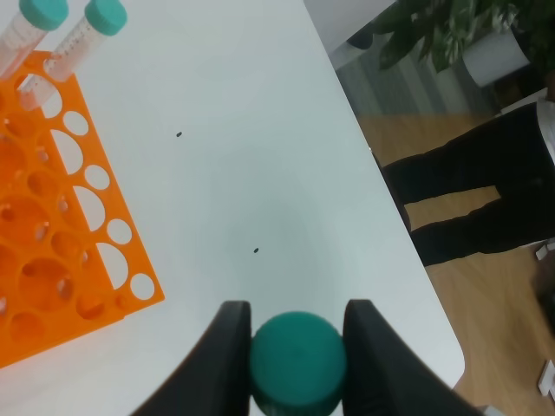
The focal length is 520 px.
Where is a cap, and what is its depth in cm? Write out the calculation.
Location: (297, 368)
Edges: (250, 363), (346, 363)
Apparent span = 346 - 250 = 96 px
Physical span ≈ 2.0 cm
Distance = focal length × physical span / apparent span = 520 × 2.0 / 96 = 10.8 cm
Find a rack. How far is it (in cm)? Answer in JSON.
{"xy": [61, 209], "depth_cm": 30.8}
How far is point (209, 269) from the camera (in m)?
0.435
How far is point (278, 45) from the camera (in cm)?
65.6
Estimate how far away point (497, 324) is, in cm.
291.2
